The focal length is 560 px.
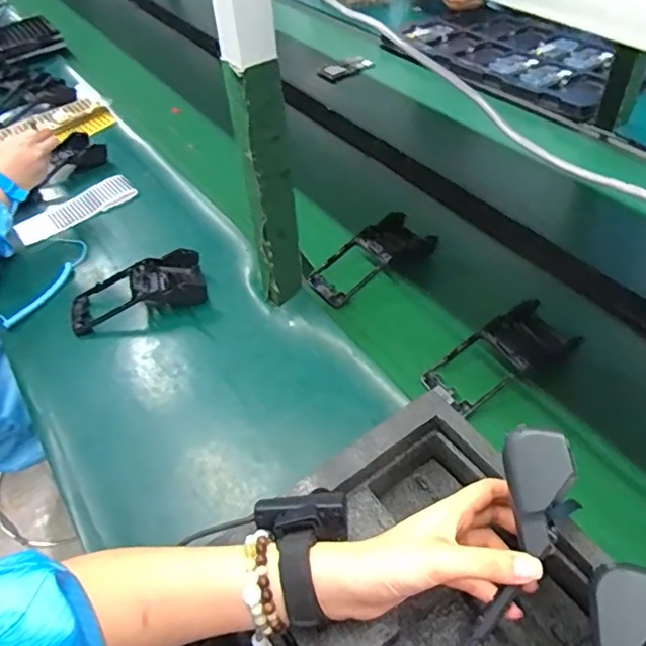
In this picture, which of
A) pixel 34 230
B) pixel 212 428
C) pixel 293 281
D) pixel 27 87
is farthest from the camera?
pixel 27 87

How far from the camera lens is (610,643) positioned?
0.31 m

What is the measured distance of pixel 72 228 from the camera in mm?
903

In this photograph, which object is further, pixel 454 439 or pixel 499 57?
pixel 499 57

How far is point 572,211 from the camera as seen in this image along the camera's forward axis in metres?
1.19

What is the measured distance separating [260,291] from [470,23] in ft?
3.29

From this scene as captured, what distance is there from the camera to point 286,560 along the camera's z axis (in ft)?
1.25

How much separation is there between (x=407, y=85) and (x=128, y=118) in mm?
611

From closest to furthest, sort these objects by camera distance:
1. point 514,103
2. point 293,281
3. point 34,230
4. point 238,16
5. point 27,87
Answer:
point 238,16 < point 293,281 < point 34,230 < point 514,103 < point 27,87

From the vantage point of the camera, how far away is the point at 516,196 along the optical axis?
1261 mm

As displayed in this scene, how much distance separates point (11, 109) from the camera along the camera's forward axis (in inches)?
46.97

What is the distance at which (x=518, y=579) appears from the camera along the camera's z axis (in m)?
0.33

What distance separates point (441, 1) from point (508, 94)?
45.7 centimetres

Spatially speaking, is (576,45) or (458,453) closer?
(458,453)

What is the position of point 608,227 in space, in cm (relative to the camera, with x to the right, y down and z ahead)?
(57.9, -19.4, 114.7)

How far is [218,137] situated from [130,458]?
672mm

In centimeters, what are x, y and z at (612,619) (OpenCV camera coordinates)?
(16.1, 16.5, 31.4)

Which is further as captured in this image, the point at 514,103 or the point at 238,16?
the point at 514,103

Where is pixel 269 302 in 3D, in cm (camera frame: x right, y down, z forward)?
(-6.9, -2.7, 73.1)

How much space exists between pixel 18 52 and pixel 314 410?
4.153ft

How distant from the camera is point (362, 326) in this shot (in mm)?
739

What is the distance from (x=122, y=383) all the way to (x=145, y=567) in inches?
12.54

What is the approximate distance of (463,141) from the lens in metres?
1.29
